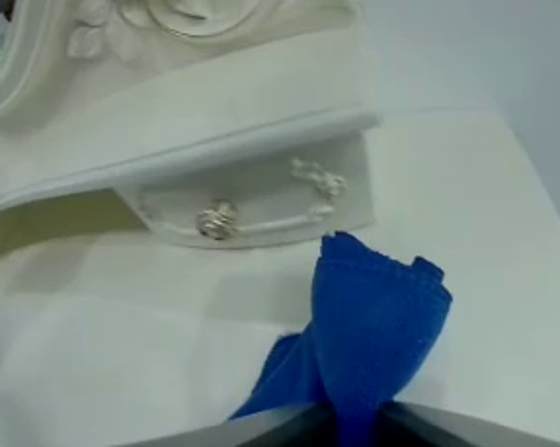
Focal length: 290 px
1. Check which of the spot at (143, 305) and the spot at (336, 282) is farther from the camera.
spot at (143, 305)
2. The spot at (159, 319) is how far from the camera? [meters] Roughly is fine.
0.20
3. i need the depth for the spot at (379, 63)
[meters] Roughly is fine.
0.24
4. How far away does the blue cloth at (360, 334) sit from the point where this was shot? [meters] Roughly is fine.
0.10
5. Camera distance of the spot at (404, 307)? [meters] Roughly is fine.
0.10
